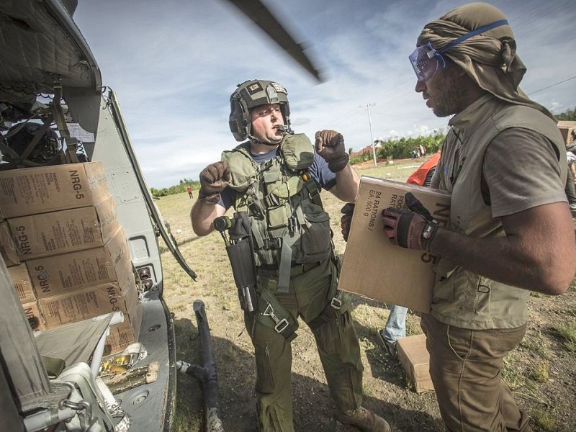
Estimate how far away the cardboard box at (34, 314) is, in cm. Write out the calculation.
Endpoints: (29, 302), (39, 331)
Physical span ≈ 23.3 cm
Apparent span = √((39 − 29)² + (331 − 302)²) = 31 px
Focal length ≈ 290 px
Depth = focal length × physical span / apparent span = 290 × 23.3 / 31 = 218.0 cm
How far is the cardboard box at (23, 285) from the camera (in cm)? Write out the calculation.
Endpoints: (15, 265), (28, 303)
Physical span ≈ 29.9 cm
Apparent span = √((28 − 15)² + (303 − 265)²) = 40 px
Depth = focal length × physical span / apparent span = 290 × 29.9 / 40 = 216.8 cm
